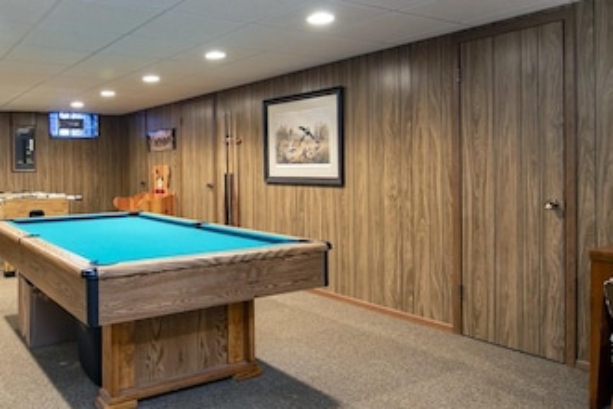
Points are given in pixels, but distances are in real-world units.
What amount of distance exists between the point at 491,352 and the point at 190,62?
11.2 ft

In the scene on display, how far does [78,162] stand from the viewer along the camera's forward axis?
876 centimetres

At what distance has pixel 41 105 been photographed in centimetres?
745

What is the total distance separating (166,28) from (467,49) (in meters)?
2.26

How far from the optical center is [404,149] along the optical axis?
186 inches

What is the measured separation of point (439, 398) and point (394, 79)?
8.69 ft

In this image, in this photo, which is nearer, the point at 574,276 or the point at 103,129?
the point at 574,276

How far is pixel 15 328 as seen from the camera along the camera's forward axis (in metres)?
3.93

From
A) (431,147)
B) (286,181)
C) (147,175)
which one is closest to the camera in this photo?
(431,147)

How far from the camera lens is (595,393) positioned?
126 inches

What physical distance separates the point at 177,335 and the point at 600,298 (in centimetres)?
226

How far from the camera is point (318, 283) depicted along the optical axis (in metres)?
3.11

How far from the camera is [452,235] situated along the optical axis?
445 centimetres

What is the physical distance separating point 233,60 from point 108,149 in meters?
5.13

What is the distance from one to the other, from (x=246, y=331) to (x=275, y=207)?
2.72 metres

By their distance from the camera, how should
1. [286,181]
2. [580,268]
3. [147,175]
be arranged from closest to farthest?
[580,268]
[286,181]
[147,175]

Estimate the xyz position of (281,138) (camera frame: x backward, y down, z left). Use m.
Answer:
(-5.82, -0.73, 0.31)

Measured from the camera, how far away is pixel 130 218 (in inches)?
188

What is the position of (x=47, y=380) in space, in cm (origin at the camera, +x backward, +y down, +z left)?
(-305, 108, 159)

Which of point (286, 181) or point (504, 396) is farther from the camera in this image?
point (286, 181)

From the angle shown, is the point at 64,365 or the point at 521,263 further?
the point at 521,263

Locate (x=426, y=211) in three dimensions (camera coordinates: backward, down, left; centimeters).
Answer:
(-461, 4, -91)

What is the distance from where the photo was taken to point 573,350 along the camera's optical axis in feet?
12.7
